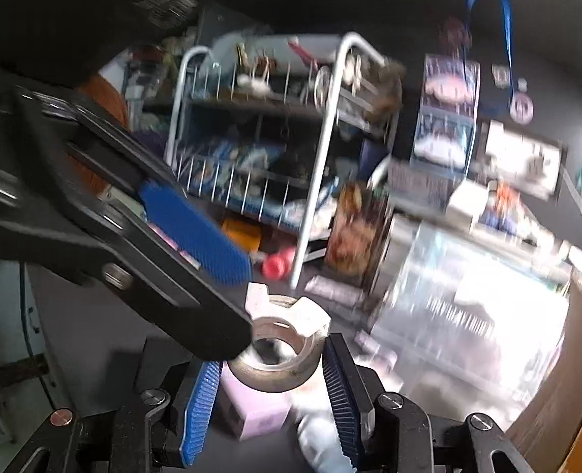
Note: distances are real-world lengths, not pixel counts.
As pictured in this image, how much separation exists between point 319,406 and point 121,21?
0.879ft

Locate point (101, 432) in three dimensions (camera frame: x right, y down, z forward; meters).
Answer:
(-0.049, 0.050, 0.058)

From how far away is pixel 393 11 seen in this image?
18.41 inches

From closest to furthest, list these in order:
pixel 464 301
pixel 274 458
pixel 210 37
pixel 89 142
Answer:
pixel 89 142 → pixel 274 458 → pixel 464 301 → pixel 210 37

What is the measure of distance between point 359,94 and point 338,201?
0.575 ft

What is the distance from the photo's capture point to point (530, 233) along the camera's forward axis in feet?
1.082

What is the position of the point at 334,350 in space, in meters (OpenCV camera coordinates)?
(0.016, 0.040, 0.106)

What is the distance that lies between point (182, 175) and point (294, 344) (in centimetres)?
53.9

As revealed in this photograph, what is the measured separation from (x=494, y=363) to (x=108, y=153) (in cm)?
39.1

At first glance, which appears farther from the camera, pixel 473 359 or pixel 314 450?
pixel 473 359

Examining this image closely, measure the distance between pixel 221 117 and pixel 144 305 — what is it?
677 millimetres

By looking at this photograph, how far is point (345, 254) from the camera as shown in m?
0.493

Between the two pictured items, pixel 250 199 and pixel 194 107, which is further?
pixel 194 107

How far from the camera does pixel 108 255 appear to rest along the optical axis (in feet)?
0.200

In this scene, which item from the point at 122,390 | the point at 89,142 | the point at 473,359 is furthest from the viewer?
the point at 473,359

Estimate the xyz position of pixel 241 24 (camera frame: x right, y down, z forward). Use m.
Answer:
(-0.108, -0.520, 0.629)

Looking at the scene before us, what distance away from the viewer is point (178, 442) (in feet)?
0.196

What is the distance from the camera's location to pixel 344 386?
0.286ft

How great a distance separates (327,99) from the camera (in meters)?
0.369

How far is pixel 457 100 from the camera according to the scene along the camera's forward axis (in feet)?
1.217

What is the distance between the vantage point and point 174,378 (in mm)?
83

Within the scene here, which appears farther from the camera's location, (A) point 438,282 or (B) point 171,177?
(A) point 438,282

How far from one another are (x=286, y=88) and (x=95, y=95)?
272 mm
